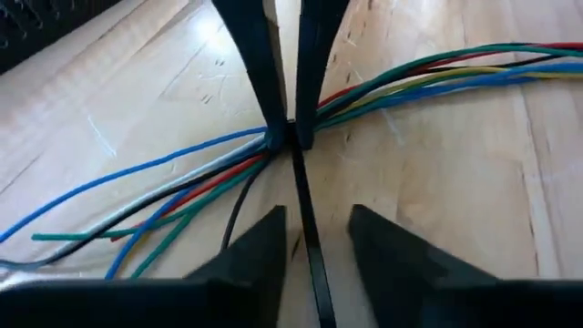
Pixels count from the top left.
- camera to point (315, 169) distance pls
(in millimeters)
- 128 mm
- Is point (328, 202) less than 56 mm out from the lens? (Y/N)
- N
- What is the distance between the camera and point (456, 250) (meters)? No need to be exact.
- 0.10 m
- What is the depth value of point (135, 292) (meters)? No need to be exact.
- 0.03 m
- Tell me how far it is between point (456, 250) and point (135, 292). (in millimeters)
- 102 mm
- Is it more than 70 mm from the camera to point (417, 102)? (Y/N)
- Y
